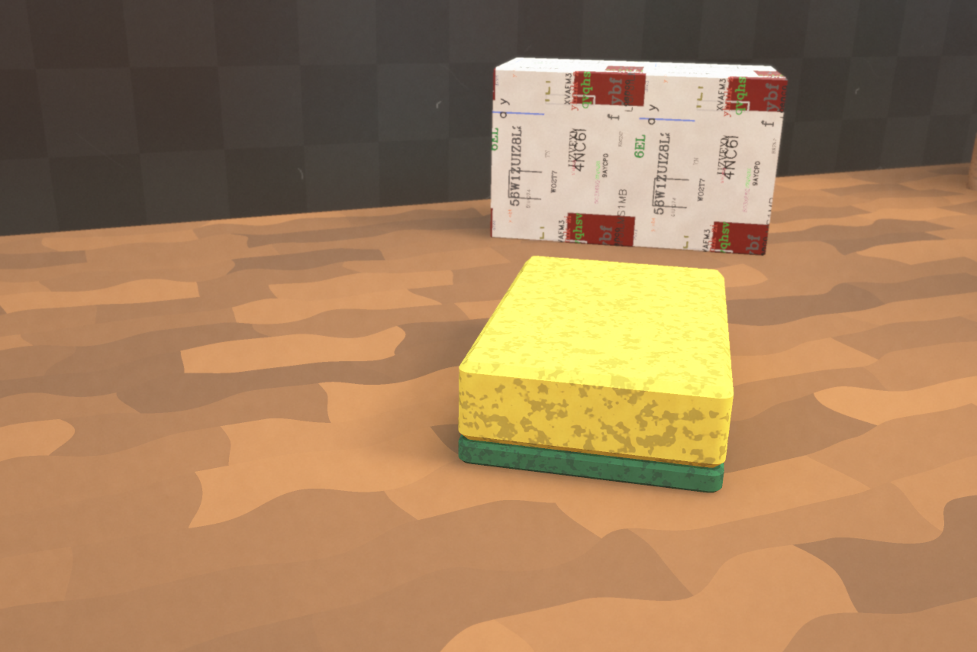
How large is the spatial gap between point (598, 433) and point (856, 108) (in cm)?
61.1

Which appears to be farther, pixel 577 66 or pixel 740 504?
pixel 577 66

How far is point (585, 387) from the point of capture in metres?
0.209

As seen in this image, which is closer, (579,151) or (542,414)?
(542,414)

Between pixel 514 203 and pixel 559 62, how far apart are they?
2.90 inches

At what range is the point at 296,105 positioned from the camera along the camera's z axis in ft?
1.818

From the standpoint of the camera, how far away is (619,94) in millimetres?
391

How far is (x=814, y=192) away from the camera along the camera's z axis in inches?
20.99

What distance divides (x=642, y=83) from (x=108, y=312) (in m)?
0.229

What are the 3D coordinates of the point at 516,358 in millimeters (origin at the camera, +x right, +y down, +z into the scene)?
(7, 8, 218)

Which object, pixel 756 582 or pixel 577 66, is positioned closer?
pixel 756 582

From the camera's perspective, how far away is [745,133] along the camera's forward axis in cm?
38.8

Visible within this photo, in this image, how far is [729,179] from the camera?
1.296ft

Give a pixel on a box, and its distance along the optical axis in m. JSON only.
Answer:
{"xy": [636, 153], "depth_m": 0.399}

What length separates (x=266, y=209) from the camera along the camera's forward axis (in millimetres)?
567

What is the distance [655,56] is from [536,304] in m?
0.438

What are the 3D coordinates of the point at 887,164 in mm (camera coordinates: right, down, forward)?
(328, -133, 760)

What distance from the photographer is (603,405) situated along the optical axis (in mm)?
210
